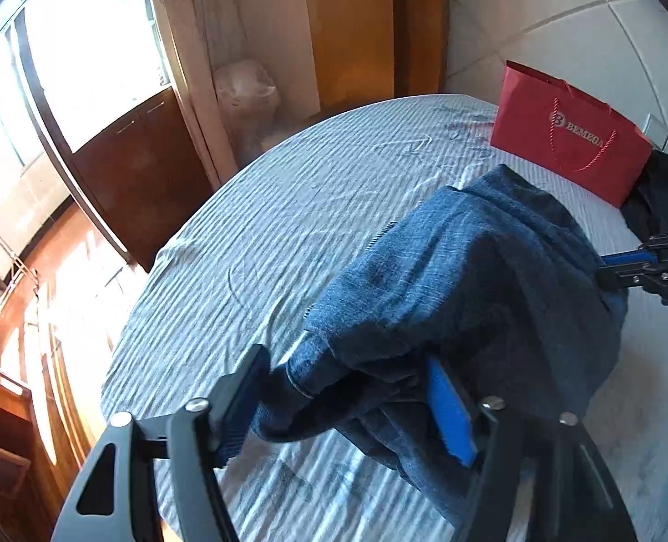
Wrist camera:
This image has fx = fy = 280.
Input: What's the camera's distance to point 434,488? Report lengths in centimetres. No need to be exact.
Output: 10 centimetres.
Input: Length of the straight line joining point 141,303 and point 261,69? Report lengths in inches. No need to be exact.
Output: 44 inches.
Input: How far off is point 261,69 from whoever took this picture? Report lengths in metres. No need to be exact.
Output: 0.93 metres.
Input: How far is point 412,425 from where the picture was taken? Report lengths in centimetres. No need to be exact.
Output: 11 centimetres.
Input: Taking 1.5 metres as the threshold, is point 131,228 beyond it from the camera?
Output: No.
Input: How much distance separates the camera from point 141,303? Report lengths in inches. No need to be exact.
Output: 10 inches.
